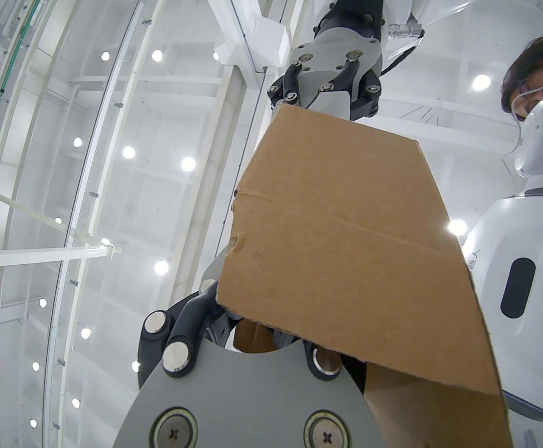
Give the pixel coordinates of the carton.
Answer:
(348,237)

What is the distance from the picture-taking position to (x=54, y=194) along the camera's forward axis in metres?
3.87
